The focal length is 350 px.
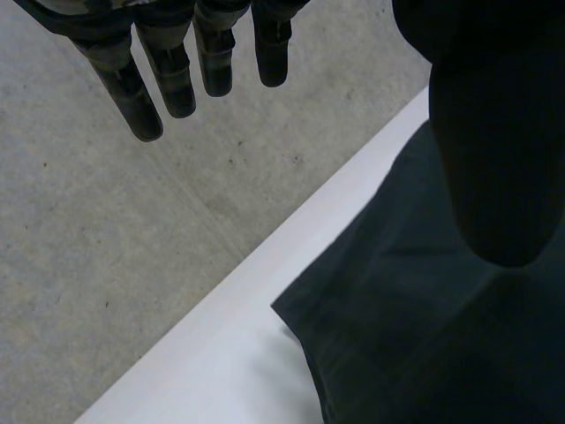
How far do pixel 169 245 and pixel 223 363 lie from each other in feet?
0.941

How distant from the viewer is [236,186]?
63.6 centimetres

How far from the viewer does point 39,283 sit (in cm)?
49.7

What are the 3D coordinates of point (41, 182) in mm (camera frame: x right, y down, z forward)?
(-357, -48, 506)

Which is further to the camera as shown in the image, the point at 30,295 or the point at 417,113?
the point at 417,113

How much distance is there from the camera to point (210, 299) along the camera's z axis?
0.560m

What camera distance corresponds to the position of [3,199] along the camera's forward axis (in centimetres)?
48.6

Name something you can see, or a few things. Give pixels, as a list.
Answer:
- garment [416, 353]

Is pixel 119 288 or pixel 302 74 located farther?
pixel 302 74

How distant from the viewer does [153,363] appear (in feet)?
1.599

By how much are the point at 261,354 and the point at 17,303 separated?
15.59 inches

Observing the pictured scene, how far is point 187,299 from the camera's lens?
0.586m

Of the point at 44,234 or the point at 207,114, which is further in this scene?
the point at 207,114

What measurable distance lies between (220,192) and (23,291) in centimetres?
32.6

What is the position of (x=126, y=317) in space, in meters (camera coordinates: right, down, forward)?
(-0.247, 0.162, 0.543)

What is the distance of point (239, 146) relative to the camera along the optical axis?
0.644 meters

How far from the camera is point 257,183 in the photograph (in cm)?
65.4

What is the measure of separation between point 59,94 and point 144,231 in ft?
0.798
